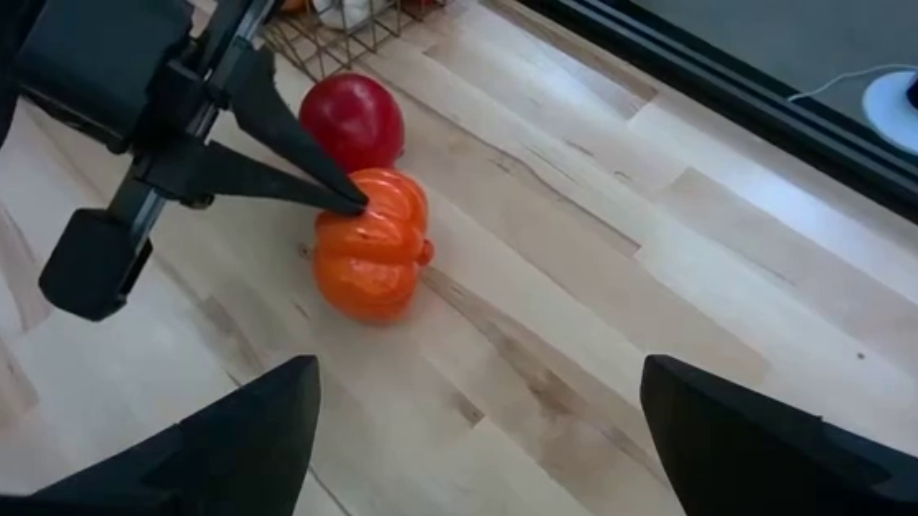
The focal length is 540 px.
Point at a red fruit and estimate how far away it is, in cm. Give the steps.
Pixel: (351, 119)
Edge pixels: (317, 82), (394, 159)
Span in pixels = √((394 - 317)² + (159 - 82)²) = 109 px
Real span ≈ 6.7 cm
Depth = focal length × real span / span in pixels = 540 × 6.7 / 109 = 33.2 cm
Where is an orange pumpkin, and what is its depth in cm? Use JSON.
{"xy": [370, 241], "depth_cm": 27.3}
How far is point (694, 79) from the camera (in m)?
0.38
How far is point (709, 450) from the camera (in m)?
0.09
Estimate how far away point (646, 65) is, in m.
0.40
